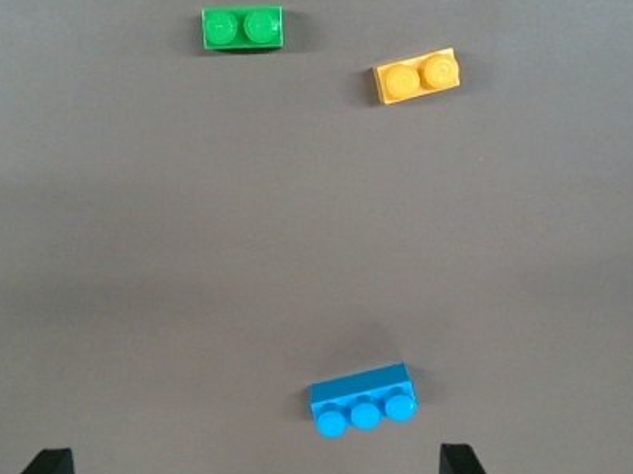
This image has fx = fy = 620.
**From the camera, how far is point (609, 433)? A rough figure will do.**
62 cm.

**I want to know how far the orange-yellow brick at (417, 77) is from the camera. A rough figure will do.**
49 cm.

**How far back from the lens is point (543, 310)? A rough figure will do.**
59 cm.

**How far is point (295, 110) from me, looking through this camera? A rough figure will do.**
53 cm.

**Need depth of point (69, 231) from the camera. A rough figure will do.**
55 cm.

